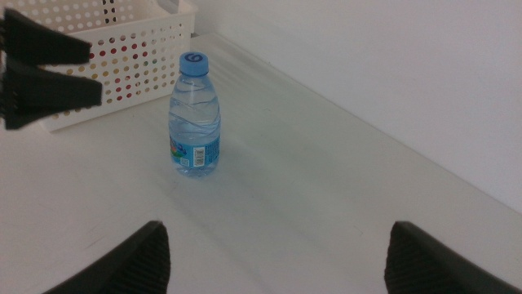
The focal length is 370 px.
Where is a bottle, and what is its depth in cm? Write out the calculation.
Position in the image: (196, 114)
Edges: (169, 113), (219, 113)
Size in the image = 219 - 169 = 50 px
Actual size ≈ 6.0 cm
Distance = focal length · actual size / size in the image = 370 · 6.0 / 50 = 44.4 cm
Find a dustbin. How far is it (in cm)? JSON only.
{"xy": [107, 49], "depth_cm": 50.4}
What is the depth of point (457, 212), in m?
0.50
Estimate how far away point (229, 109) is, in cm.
63.6
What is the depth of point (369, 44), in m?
0.59
